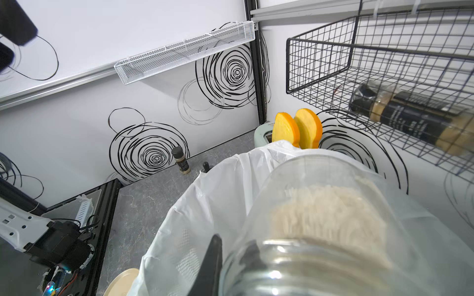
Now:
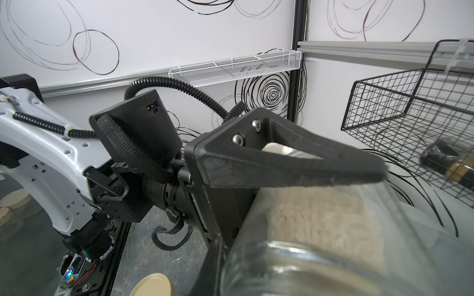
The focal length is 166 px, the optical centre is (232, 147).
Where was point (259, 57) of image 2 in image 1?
[212, 33]
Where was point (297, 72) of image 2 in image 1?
[256, 44]
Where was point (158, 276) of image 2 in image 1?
[131, 271]
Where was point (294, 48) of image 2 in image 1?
[248, 19]
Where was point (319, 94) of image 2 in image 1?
[280, 63]
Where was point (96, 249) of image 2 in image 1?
[73, 260]
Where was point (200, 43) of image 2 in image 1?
[146, 28]
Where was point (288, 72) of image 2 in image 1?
[247, 46]
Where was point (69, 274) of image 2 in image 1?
[50, 289]
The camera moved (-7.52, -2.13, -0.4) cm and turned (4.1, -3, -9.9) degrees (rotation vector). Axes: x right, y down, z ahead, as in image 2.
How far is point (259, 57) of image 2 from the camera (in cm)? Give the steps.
Match in image 1: (212, 33)
Lens distortion: small, but non-square pixels can throw off triangulation
Estimated depth ~ 60.3 cm
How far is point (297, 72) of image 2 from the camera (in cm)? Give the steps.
Match in image 1: (256, 44)
Lens distortion: small, but non-square pixels can throw off triangulation
Estimated depth ~ 67.2 cm
